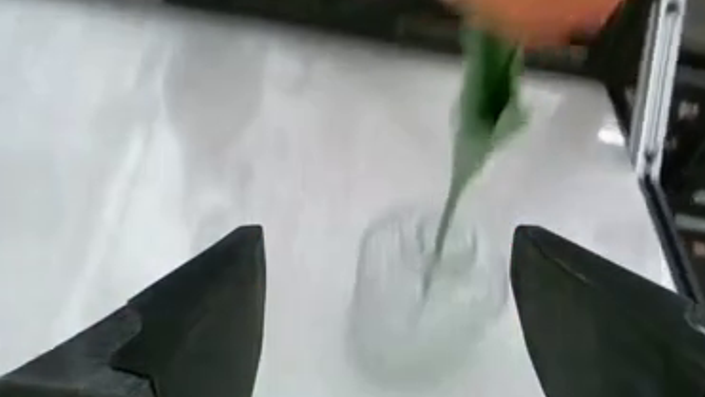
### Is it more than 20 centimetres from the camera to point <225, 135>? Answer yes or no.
Yes.

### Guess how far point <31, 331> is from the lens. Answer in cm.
32.4 centimetres.

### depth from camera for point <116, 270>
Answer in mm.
356 millimetres.

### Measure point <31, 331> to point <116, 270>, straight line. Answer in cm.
5.4 centimetres.

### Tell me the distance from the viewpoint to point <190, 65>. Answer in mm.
480 millimetres.

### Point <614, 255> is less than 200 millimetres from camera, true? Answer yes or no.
No.

